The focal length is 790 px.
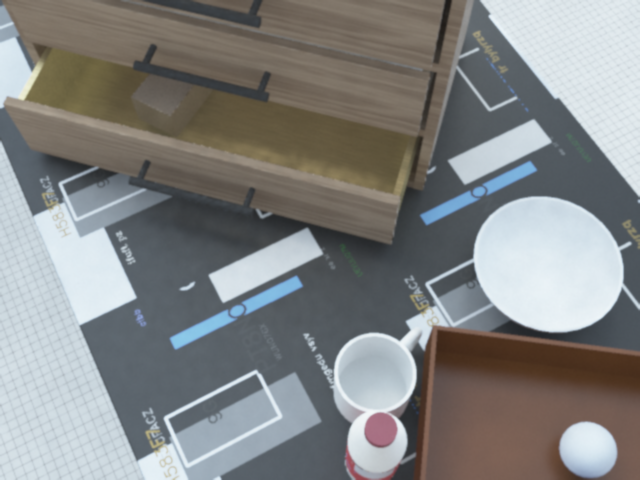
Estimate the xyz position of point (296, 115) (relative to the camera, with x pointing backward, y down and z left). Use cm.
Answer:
(-103.0, -16.3, 3.1)

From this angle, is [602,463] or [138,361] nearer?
[602,463]

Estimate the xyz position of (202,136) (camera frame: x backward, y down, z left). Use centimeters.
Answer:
(-101.7, -13.4, 15.2)

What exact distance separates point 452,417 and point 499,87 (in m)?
0.459

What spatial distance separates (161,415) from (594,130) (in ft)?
4.288

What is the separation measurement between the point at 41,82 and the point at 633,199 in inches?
29.70

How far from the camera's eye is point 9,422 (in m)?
1.518

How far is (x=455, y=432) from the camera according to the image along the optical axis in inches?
34.02

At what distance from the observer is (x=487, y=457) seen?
85.3 centimetres

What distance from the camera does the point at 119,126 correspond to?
905 mm

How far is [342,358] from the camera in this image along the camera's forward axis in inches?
33.30

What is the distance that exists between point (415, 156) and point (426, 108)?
11.8cm

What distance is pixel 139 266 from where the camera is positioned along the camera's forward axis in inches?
37.59

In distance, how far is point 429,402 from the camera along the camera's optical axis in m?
0.806

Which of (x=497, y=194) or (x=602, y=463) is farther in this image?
(x=497, y=194)

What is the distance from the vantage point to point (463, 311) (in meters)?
0.928

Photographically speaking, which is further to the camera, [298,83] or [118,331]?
[118,331]

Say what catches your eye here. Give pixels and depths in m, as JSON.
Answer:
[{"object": "mug", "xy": [375, 374], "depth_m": 0.892}, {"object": "ball", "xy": [588, 450], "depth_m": 0.802}]
